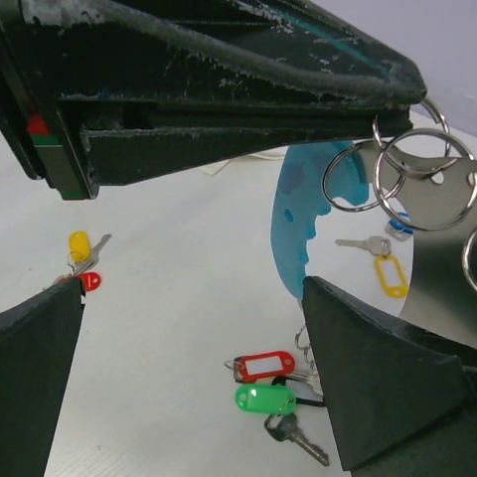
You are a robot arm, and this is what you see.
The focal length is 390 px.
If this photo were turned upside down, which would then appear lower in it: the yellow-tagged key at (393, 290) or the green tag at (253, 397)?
the yellow-tagged key
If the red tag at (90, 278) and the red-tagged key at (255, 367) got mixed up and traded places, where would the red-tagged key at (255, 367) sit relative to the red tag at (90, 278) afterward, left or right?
left
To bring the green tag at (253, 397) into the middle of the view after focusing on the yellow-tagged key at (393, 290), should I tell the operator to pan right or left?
left
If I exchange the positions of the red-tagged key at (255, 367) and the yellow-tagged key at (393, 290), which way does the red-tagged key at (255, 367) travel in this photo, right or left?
right
